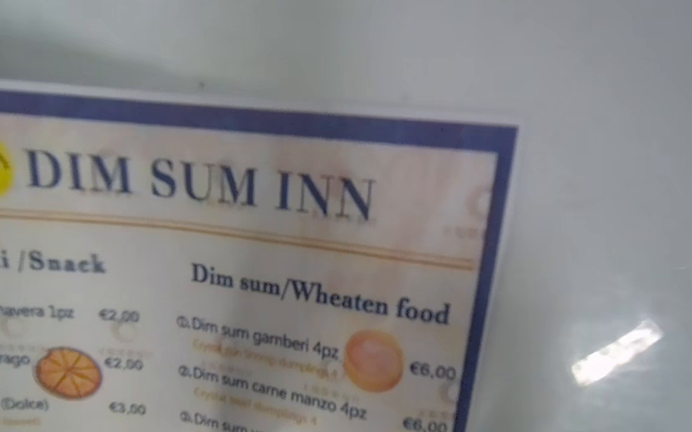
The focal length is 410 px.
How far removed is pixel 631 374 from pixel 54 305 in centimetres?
12.7

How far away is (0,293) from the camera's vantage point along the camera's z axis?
9.7cm

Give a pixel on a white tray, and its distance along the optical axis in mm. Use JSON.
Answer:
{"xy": [661, 91], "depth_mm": 70}

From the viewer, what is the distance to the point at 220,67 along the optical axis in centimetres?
8.6

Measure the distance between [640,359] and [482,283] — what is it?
0.031 meters

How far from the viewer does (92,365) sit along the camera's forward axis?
9.9 centimetres

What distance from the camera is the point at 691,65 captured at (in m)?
0.069

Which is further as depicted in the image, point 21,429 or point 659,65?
point 21,429

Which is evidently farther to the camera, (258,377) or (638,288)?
(258,377)

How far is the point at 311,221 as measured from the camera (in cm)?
8.7

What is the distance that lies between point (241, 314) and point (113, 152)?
4.3 cm

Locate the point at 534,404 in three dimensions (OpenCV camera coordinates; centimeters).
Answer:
(3.8, 3.6, 8.0)

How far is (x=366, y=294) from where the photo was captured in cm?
8.7

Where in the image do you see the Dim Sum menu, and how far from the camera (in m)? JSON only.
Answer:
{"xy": [175, 296], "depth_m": 0.094}

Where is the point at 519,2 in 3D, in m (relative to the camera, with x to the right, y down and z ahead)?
(0.028, -0.032, 0.074)

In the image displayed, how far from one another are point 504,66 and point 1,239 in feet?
0.372

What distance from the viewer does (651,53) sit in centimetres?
7.0

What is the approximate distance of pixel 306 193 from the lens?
0.282 ft
